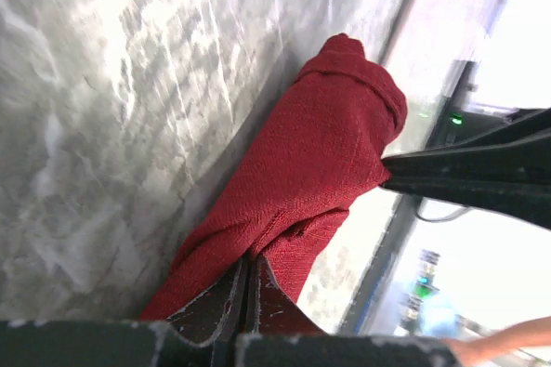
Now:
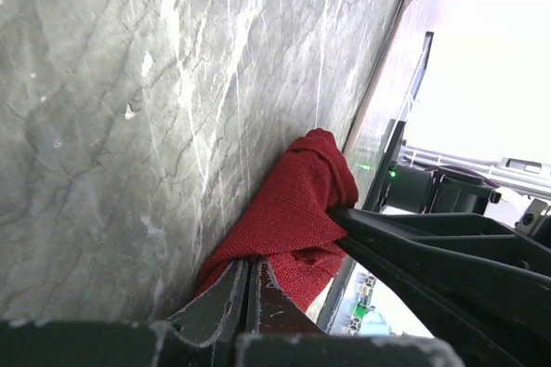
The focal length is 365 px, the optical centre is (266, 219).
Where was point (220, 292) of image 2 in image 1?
on the gripper
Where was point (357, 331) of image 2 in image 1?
[419, 313]
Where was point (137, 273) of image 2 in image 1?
out of view
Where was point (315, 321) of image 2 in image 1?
[357, 282]
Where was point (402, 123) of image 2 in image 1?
[469, 63]
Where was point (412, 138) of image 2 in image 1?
[484, 94]
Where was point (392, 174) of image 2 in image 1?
[457, 121]
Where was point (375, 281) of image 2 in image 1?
[439, 259]
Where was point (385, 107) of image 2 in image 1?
[444, 30]
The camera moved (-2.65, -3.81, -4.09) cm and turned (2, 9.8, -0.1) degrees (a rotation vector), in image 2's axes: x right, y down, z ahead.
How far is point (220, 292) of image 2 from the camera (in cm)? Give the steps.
In image 1: it moves with the camera, so can't triangulate
Estimated depth ~ 10.0 cm
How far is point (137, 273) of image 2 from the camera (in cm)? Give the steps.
In image 1: out of view, so can't triangulate
Estimated depth ~ 10.0 cm
